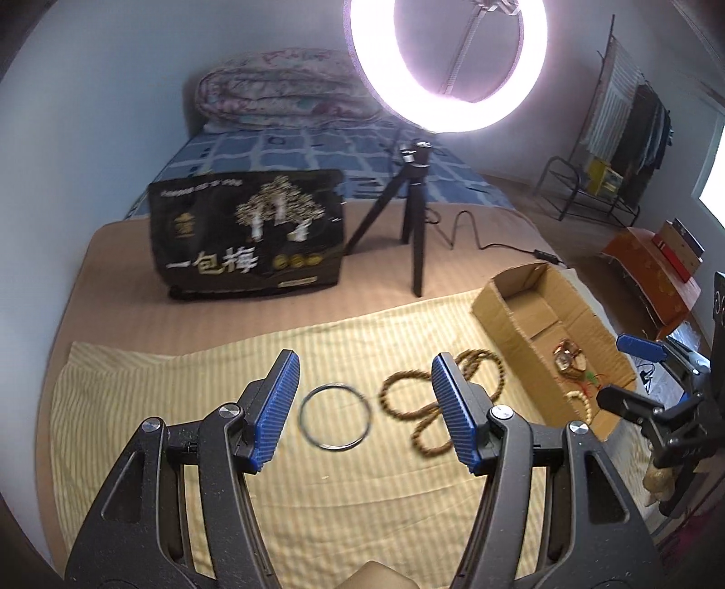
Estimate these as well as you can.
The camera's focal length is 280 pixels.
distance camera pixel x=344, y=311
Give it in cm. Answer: The camera is separated from pixel x=344, y=311 by 34.7 cm.
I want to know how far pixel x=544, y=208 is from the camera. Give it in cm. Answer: Measured from the camera, pixel x=544, y=208 is 162.6 cm away.
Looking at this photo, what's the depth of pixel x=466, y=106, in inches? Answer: The camera is separated from pixel x=466, y=106 by 9.9 in.
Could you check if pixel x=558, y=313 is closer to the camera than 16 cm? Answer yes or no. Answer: no
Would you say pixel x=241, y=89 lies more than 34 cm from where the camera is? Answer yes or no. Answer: yes
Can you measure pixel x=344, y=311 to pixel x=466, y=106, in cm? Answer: The vector from pixel x=344, y=311 to pixel x=466, y=106 has a length of 28.9 cm.
